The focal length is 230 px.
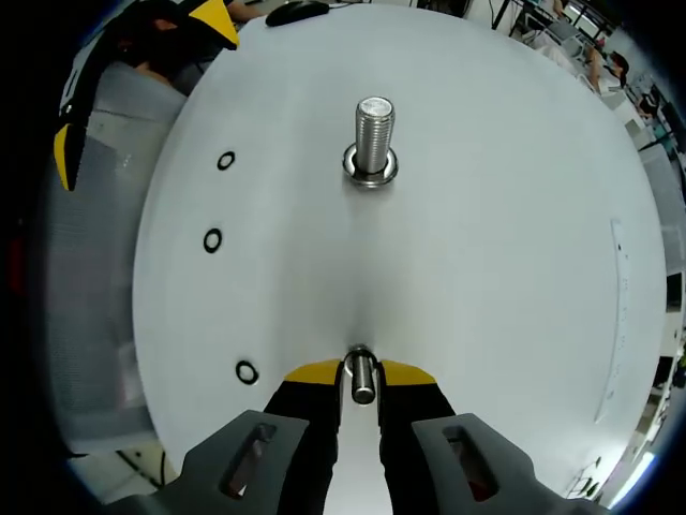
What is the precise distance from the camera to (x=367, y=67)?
0.170m

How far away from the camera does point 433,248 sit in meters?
0.142

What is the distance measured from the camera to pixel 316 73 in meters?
0.170

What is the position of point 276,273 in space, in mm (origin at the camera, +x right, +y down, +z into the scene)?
(-49, 7, 143)

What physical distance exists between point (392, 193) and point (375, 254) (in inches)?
1.74

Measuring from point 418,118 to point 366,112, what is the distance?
0.333 feet

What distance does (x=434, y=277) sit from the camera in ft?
0.459

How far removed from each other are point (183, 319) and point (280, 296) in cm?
8.9

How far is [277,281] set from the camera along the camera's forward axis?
14.2cm

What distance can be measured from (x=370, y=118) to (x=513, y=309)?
0.514 feet

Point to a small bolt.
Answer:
(363, 378)

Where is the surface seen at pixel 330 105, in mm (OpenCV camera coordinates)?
(-18, -135, 162)

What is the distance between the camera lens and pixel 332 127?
0.158m

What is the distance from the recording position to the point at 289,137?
15.8 centimetres

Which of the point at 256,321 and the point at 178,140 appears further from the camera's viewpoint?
the point at 178,140

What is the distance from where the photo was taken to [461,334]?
5.28 inches

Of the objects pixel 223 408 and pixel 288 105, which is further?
pixel 288 105
